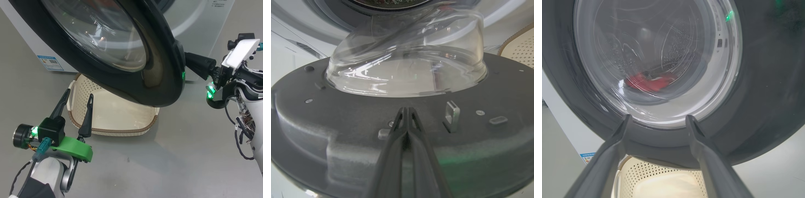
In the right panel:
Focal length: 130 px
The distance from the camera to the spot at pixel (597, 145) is 40 cm.
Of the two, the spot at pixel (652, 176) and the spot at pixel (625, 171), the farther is the spot at pixel (652, 176).
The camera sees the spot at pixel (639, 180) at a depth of 46 cm.
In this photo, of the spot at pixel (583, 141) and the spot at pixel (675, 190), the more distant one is the spot at pixel (675, 190).
